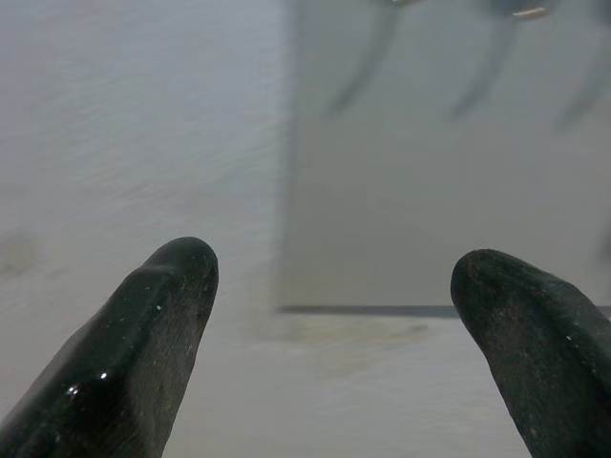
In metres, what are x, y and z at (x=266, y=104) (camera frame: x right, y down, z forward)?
(-0.018, -0.052, 0.164)

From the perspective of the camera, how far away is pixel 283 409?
0.741ft

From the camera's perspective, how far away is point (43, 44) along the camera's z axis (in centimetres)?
14.8

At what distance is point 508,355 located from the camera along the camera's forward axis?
0.255 ft

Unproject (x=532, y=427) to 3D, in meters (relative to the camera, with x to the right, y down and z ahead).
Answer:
(0.041, 0.037, 0.071)

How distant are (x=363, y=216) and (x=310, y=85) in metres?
0.06

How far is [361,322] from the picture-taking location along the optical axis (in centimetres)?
21.0

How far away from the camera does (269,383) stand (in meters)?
0.22

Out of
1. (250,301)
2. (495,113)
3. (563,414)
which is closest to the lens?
(563,414)

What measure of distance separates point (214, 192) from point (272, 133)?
3.7 cm

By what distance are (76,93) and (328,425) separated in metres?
0.22

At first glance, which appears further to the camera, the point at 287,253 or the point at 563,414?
the point at 287,253

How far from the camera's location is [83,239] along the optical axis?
0.581ft

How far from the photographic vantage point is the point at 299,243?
0.19 metres

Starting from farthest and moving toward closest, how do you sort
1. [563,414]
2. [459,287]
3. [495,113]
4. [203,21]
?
[495,113]
[203,21]
[459,287]
[563,414]

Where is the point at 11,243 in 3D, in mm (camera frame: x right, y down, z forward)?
(-134, 7, 174)

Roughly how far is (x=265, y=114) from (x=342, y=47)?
0.04 m

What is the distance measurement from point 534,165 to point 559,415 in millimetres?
152

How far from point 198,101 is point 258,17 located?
0.134 feet

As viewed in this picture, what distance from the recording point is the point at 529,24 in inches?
6.41

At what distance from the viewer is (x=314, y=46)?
0.516 feet

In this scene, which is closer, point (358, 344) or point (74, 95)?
point (74, 95)

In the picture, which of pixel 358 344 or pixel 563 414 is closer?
pixel 563 414
